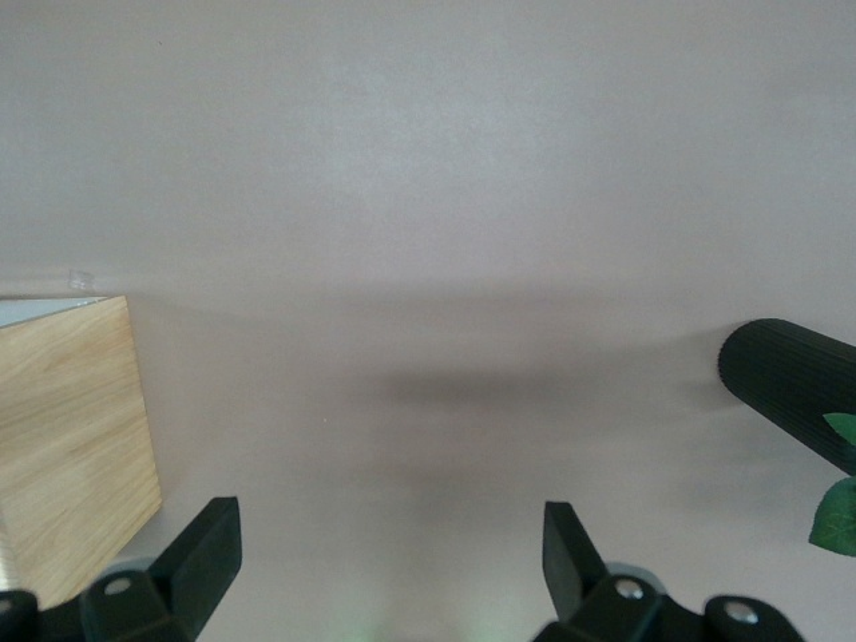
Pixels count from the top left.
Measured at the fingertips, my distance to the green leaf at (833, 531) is 32.0 centimetres.
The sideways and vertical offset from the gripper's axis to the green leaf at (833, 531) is 26.8 centimetres right and 9.1 centimetres down.
